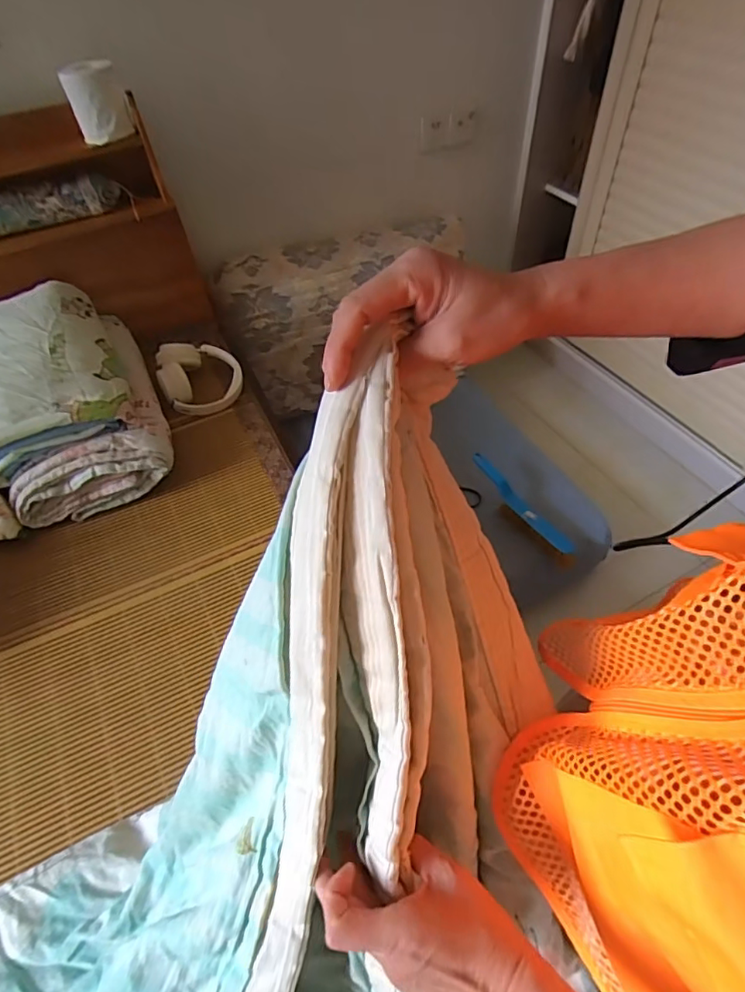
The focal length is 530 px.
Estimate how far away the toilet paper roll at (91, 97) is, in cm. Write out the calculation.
Edge pixels: (81, 61), (115, 141)
Real size across the view ≈ 16.1 cm
Size in the image = √((115 − 81)² + (141 − 61)²) = 87 px
Depth = focal length × real size ÷ size in the image = 530 × 16.1 ÷ 87 = 98.1 cm
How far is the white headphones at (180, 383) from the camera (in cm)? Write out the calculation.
Edge pixels: (156, 378), (243, 378)
Real size across the view ≈ 17.7 cm
Size in the image = 243 − 156 = 87 px
Depth = focal length × real size ÷ size in the image = 530 × 17.7 ÷ 87 = 107.8 cm
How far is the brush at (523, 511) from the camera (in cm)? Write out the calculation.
Edge pixels: (473, 459), (572, 555)
Real size across the view ≈ 32.9 cm
Size in the image = √((572 − 473)² + (555 − 459)²) = 138 px
Depth = focal length × real size ÷ size in the image = 530 × 32.9 ÷ 138 = 126.4 cm
